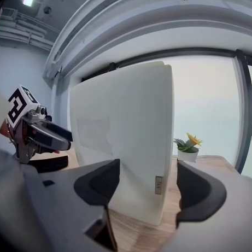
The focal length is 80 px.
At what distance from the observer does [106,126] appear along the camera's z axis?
4.50 inches

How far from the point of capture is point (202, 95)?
0.57 meters

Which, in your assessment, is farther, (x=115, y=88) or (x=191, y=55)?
(x=191, y=55)

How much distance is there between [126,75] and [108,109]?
4.9 cm

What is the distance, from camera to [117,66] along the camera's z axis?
111.5 centimetres

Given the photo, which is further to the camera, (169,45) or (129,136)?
(169,45)

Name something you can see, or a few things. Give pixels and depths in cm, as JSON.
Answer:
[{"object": "box", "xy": [121, 140], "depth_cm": 10.5}]

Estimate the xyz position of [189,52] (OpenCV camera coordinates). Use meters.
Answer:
(0.644, -0.814, 0.517)

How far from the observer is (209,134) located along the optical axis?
0.56 m

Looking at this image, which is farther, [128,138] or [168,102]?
[128,138]

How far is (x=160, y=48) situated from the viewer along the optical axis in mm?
666

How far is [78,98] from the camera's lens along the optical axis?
0.14 m

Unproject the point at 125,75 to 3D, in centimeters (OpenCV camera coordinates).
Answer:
(-0.3, -6.2, 9.2)

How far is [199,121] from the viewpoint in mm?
615

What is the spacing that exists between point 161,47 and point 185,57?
0.985 feet

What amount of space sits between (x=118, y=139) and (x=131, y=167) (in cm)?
4.1

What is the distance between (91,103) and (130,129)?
0.08 meters

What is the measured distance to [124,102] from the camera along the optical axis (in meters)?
0.10
